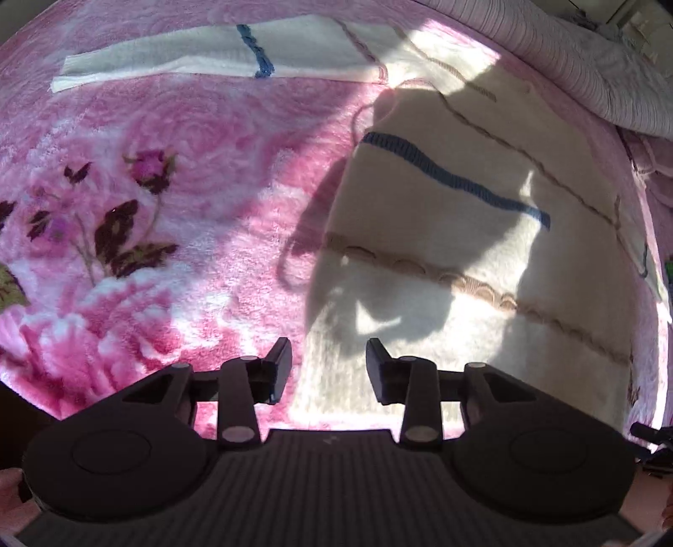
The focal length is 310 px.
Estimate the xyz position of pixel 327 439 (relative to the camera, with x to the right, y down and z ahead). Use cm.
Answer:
(-0.1, 3.7, 6.2)

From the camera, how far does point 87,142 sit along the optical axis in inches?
7.81

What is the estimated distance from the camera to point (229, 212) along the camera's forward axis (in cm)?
21.3

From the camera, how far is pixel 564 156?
38.9 cm

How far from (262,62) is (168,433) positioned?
1.171 ft

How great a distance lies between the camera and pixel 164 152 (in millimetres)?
216

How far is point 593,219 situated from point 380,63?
38.5 cm

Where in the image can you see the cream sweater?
[463, 261]

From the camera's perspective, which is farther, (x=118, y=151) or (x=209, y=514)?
(x=118, y=151)

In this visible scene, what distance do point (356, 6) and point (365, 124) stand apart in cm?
32.8

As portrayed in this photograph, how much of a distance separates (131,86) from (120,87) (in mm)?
13

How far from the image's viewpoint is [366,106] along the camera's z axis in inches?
11.73

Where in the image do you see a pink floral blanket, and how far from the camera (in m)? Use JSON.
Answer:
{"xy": [177, 219], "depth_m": 0.199}

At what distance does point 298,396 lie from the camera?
180 millimetres

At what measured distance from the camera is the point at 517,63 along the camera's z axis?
0.492 meters

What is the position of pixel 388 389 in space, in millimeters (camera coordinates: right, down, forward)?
(20, 42, 104)

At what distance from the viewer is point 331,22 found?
0.355 meters

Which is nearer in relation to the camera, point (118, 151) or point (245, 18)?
point (118, 151)

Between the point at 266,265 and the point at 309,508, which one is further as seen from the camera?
the point at 266,265

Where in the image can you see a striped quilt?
[581,55]
